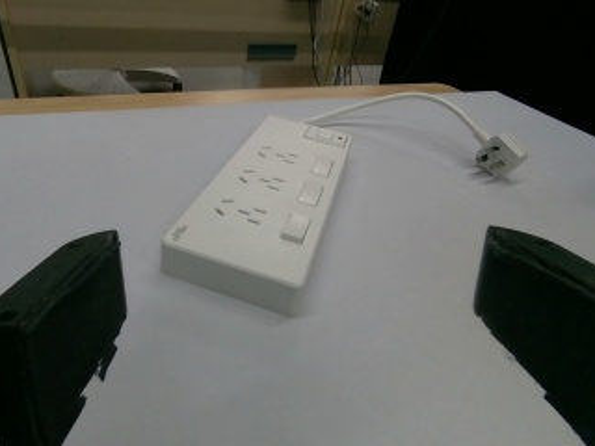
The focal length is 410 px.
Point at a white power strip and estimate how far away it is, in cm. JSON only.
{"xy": [238, 246], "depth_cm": 23.6}
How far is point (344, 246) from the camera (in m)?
0.288
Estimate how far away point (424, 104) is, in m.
0.556
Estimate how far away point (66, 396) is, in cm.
7.0
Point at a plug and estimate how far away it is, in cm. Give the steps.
Location: (501, 155)
Opposite edges: (487, 142), (513, 168)
Span in pixels = √((513 − 487)² + (168 − 142)²) = 37 px
Physical span ≈ 3.5 cm
Depth = focal length × physical span ÷ span in pixels = 410 × 3.5 ÷ 37 = 38.8 cm
